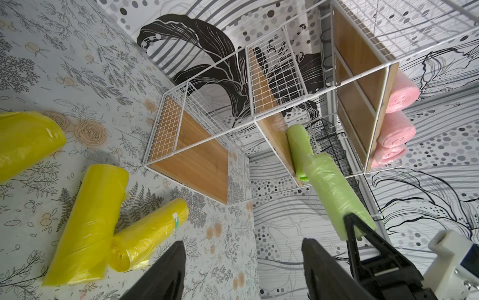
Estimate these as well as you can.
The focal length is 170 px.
If a ripple spread out evenly in all directions from the camera, which object would it pass second, the light green roll at pixel (x=298, y=138) or the pink roll at pixel (x=398, y=129)?
Answer: the light green roll
If a line-scan sensor read this frame column by column starting from the right edge, which would it capture first, the pink roll at pixel (x=398, y=129) or the light green roll at pixel (x=298, y=138)?
Answer: the pink roll
Which way could the light green roll at pixel (x=298, y=138) slide in the image and risk hitting the yellow roll at pixel (x=80, y=258), left or right?
Answer: left
In a coordinate system for this image where y increases upward, would the yellow roll at pixel (x=80, y=258) get a lower y value than the light green roll at pixel (x=298, y=138)?
Answer: yes
If a robot used the yellow roll at pixel (x=80, y=258)'s position as its estimate of where the pink roll at pixel (x=398, y=129) is, which way would that estimate be off in the image, left or right?
Answer: left
With y measured downward from the top of the image, whose center has the higher y number, the pink roll at pixel (x=398, y=129) or the yellow roll at pixel (x=80, y=258)?
Answer: the yellow roll
